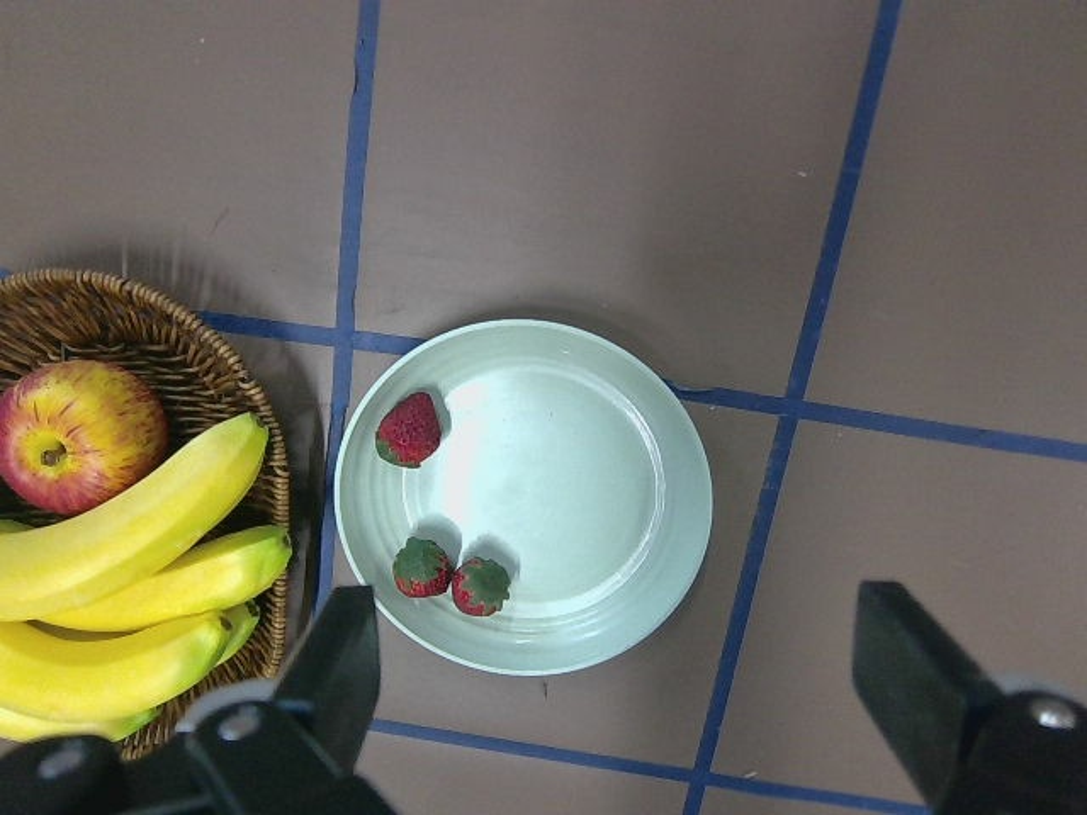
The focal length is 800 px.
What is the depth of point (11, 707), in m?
0.383
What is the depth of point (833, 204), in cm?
38.5
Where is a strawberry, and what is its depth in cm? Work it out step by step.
Position in the image: (481, 581)
Opposite edges: (481, 557), (481, 615)
Apparent span = 615 - 557 = 58 px
True span ≈ 3.0 cm
Distance = focal length × true span / apparent span = 800 × 3.0 / 58 = 41.4 cm
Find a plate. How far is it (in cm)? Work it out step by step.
Position in the image: (568, 474)
Opposite edges: (335, 497), (710, 497)
Apparent span = 710 - 335 = 375 px
True span ≈ 19.4 cm
Distance = focal length × true span / apparent span = 800 × 19.4 / 375 = 41.4 cm
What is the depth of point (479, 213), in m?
0.396
